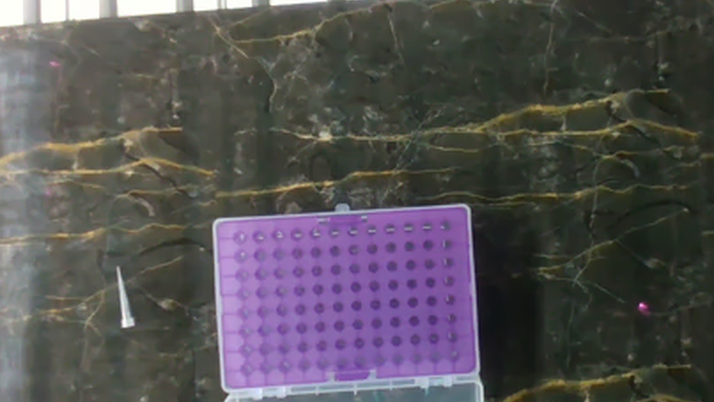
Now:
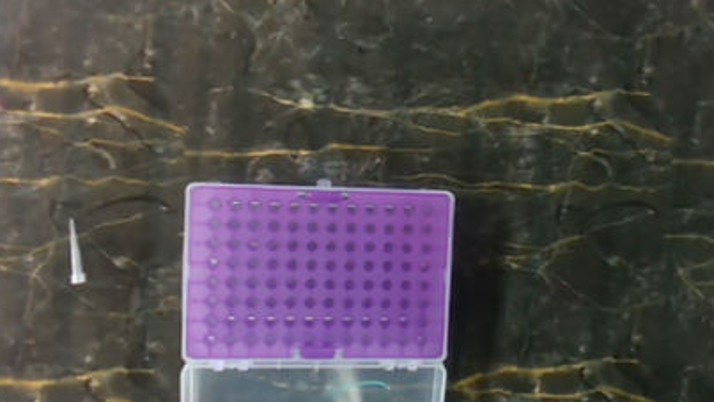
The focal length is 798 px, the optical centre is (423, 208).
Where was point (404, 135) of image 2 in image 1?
[423, 157]
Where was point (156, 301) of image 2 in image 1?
[202, 339]
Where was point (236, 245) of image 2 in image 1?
[264, 275]
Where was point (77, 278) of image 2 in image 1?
[126, 323]
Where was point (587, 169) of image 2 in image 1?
[612, 172]
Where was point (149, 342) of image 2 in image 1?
[198, 379]
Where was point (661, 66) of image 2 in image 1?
[677, 61]
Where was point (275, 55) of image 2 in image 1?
[292, 94]
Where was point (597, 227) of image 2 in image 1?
[630, 230]
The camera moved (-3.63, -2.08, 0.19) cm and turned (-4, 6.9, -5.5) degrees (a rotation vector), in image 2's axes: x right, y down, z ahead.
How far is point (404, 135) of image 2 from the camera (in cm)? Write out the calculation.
In image 1: (423, 157)
Lens distortion: small
With the camera's turn undone = (423, 157) rotated by (4, -6.9, 5.5) degrees = (334, 96)
Shift in x = 334 - 404 = -70 px
Pixels from centre = 334 - 423 = -89 px
Depth = (focal length * move right - pixels from centre * move ahead) / shift = (798 * (-3.63) - (-89) * 0.19) / (-70) = (-2896.74 - (-16.91)) / (-70) = -2879.83 / (-70) = 41.1 cm
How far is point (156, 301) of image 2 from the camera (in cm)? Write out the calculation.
In image 1: (202, 339)
Lens distortion: small
With the camera's turn undone = (202, 339) rotated by (4, -6.9, 5.5) degrees = (87, 260)
Shift in x = 87 - 156 = -69 px
Pixels from centre = 87 - 423 = -336 px
Depth = (focal length * move right - pixels from centre * move ahead) / shift = (798 * (-3.63) - (-336) * 0.19) / (-69) = (-2896.74 - (-63.84)) / (-69) = -2832.9 / (-69) = 41.1 cm
